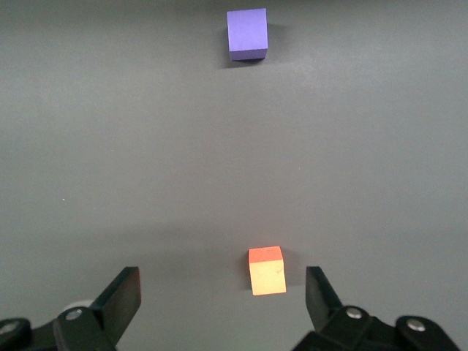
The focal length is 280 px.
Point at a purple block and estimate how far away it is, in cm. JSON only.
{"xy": [247, 33], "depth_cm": 44.1}
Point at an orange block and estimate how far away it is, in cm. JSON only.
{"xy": [265, 259], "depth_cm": 51.0}
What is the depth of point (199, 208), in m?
0.548
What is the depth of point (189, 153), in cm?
53.2
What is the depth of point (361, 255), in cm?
55.1
